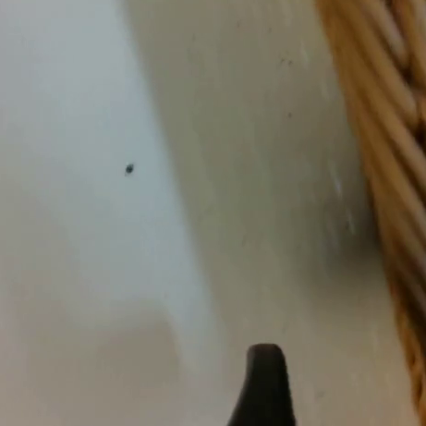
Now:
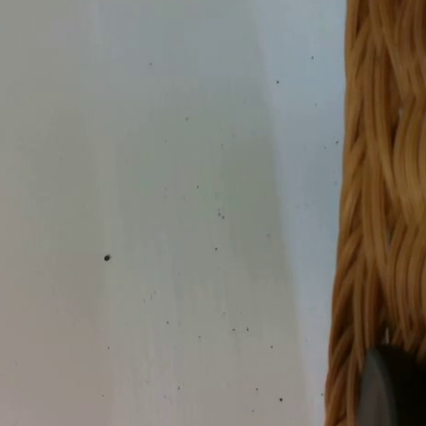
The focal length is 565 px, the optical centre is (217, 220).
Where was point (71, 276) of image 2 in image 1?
[83, 210]
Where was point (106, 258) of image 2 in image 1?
[129, 169]
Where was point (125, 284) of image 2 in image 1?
[164, 202]
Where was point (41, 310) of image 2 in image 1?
[54, 266]
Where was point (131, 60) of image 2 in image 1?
out of view
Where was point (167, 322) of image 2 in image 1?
[242, 242]
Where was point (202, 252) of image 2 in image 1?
[268, 127]
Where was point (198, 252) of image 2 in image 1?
[261, 129]
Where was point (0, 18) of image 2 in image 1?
out of view
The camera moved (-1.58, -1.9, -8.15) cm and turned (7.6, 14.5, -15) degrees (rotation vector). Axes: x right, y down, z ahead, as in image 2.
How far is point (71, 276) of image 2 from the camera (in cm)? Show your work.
Match in image 1: (83, 210)
Lens distortion: small
Without the rotation = (83, 210) rotated by (-7.6, -14.5, 15) degrees = (-82, 229)
Parallax in x = -82 - 71 = -153 px
Pixels from centre = -82 - 217 = -299 px
Depth = (focal length * move right - pixels from centre * move ahead) / parallax = (565 * (-1.58) - (-299) * (-8.15)) / (-153) = (-892.7 - 2436.85) / (-153) = -3329.55 / (-153) = 21.8 cm
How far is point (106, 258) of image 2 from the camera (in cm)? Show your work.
Match in image 1: (129, 169)
Lens distortion: small
Without the rotation = (129, 169) rotated by (-7.6, -14.5, 15) degrees = (-17, 201)
Parallax in x = -17 - 106 = -123 px
Pixels from centre = -17 - 217 = -234 px
Depth = (focal length * move right - pixels from centre * move ahead) / parallax = (565 * (-1.58) - (-234) * (-8.15)) / (-123) = (-892.7 - 1907.1) / (-123) = -2799.8 / (-123) = 22.8 cm
